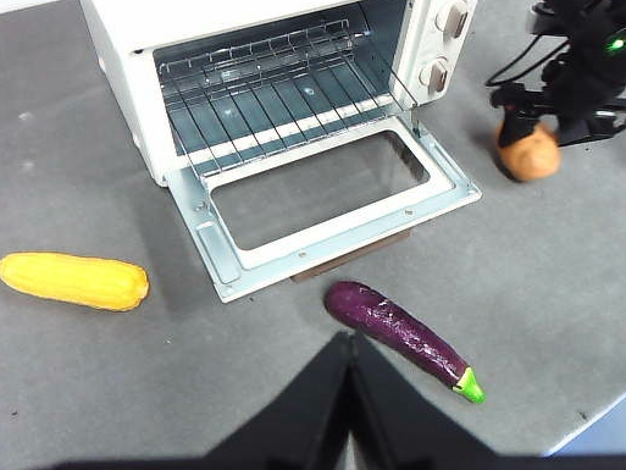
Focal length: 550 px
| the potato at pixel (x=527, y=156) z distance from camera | 61 cm |
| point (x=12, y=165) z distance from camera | 63 cm |
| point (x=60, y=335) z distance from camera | 52 cm |
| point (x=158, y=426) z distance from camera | 48 cm |
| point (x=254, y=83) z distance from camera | 67 cm |
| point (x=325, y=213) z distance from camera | 61 cm |
